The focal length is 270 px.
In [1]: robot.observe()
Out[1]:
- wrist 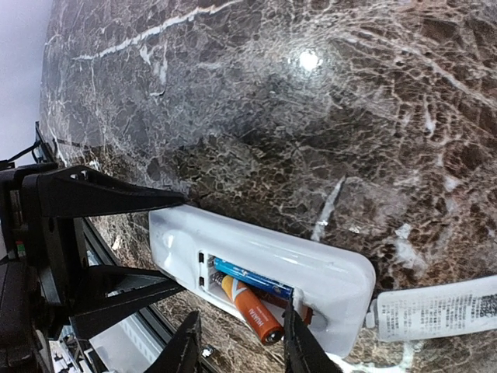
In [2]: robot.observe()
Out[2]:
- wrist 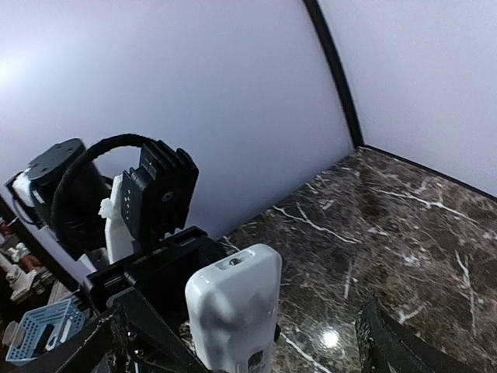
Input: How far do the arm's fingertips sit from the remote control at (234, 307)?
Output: 8 mm
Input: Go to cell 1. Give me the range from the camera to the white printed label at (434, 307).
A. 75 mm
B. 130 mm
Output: A
